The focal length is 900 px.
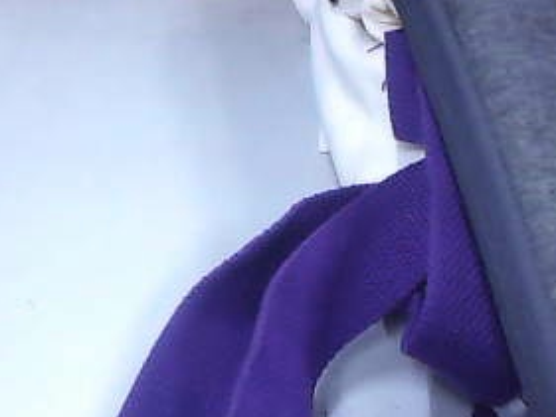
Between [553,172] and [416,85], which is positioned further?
[416,85]

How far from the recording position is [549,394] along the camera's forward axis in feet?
0.570

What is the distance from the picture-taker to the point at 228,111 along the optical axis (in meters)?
0.384

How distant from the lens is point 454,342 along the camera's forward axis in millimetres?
218

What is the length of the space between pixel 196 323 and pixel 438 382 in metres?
0.077

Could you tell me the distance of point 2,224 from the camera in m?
0.322

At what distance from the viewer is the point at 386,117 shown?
0.303m

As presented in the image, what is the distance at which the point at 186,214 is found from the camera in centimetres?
33.0

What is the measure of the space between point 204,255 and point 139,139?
2.95 inches

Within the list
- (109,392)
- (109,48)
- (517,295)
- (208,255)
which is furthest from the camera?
(109,48)

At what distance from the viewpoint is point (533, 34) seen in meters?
0.253

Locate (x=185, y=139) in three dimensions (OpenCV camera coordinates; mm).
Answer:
(-37, -28, 367)

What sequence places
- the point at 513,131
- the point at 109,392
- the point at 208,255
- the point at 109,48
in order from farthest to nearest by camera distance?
the point at 109,48, the point at 208,255, the point at 109,392, the point at 513,131

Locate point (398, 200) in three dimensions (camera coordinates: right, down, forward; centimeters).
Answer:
(3.5, -0.2, 26.1)

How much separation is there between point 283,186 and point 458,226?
0.130 m

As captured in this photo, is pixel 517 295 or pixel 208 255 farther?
pixel 208 255

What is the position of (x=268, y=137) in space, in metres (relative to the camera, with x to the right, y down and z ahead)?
(-0.004, -0.029, 0.371)

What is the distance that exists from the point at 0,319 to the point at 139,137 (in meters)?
0.108

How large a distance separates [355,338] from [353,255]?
0.025 m

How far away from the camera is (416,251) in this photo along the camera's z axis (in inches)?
10.13

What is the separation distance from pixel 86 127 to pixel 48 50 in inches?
2.53

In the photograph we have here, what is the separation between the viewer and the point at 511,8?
0.858 ft
